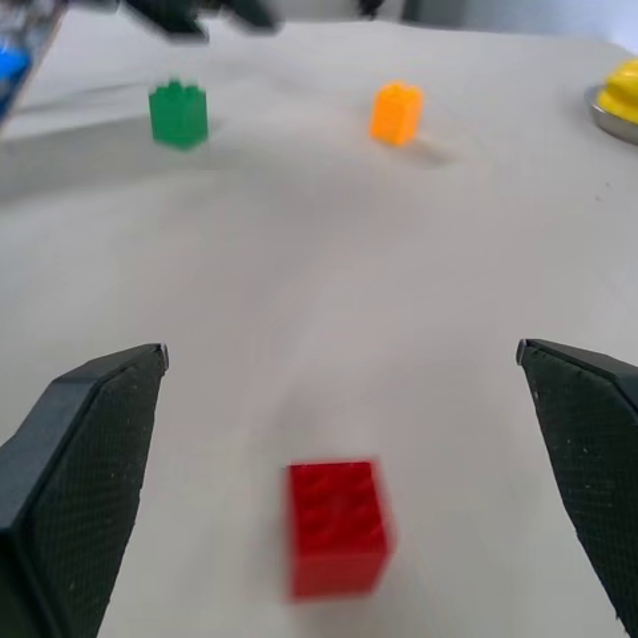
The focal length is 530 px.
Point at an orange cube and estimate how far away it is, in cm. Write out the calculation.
Location: (398, 109)
Endpoints: (391, 144), (402, 85)
Apparent size = sqrt((402 - 391)^2 + (144 - 85)^2) = 60 px
True size ≈ 4.9 cm
Depth = focal length * true size / apparent size = 530 * 4.9 / 60 = 43.3 cm
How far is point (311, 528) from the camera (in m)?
0.17
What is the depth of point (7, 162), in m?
0.38
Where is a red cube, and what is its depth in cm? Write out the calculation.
Location: (342, 537)
Endpoints: (337, 463), (343, 594)
Apparent size = sqrt((343 - 337)^2 + (594 - 463)^2) = 131 px
True size ≈ 4.4 cm
Depth = focal length * true size / apparent size = 530 * 4.4 / 131 = 17.8 cm
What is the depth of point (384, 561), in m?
0.16
